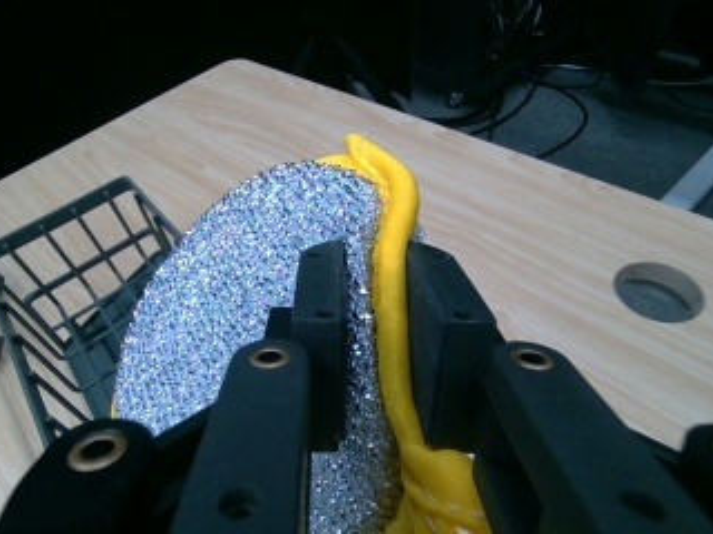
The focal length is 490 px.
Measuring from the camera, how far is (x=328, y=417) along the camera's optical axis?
0.078 meters

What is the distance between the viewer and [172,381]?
0.393 ft

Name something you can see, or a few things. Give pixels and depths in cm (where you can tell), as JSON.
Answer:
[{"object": "sponge", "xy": [241, 290], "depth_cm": 12.2}, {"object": "basket", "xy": [74, 279]}]

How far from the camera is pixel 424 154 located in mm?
435

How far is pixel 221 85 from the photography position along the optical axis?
1.883 ft

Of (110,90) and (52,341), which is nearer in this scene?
(52,341)

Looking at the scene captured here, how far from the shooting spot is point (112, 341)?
0.975 feet

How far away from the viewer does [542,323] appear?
0.303 m

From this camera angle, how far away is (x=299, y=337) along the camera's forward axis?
77 millimetres

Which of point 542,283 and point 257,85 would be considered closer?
point 542,283

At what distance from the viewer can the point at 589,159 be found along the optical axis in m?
1.410

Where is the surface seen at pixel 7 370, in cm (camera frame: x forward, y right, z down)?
(32.0, -24.0, 7.1)

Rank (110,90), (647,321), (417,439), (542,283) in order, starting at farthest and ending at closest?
(110,90) → (542,283) → (647,321) → (417,439)

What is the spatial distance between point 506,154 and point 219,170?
0.854 ft

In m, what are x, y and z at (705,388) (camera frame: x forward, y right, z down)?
(0.265, 0.185, 0.065)

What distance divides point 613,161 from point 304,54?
3.057ft

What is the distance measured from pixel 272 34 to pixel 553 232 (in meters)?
1.146

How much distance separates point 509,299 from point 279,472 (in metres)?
0.286
